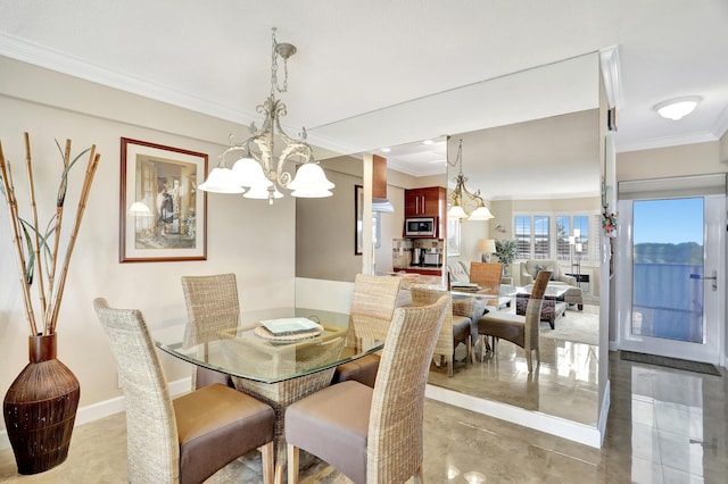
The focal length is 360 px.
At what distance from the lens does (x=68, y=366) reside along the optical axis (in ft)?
8.21

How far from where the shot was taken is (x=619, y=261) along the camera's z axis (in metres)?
4.51

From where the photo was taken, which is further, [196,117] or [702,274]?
[702,274]

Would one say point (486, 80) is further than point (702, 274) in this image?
No

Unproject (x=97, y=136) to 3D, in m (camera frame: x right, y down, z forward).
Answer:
(-1.90, -0.75, 2.58)

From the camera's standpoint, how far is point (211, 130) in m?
3.20

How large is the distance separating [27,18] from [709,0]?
3.51 m

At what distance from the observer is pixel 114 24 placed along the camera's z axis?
2.01 metres

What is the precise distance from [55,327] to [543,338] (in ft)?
10.5

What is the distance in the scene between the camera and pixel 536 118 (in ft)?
8.46

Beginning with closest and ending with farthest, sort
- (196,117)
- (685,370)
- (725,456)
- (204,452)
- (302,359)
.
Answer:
(204,452), (302,359), (725,456), (196,117), (685,370)

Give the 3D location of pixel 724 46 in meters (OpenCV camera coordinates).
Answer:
(2.15, -1.17, 2.16)

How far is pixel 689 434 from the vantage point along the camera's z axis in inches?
97.3

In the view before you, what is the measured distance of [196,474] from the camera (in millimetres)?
1497

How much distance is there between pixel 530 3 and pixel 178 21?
1.85 metres

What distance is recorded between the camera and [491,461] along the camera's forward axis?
7.01 ft

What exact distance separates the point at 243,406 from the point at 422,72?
2368 millimetres

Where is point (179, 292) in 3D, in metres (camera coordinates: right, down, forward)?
(-1.55, 0.42, 3.03)

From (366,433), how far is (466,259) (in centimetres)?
180

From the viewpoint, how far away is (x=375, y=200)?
12.3 feet

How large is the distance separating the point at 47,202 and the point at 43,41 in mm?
980

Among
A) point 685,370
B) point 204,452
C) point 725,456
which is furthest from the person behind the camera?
point 685,370

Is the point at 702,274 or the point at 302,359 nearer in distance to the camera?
the point at 302,359
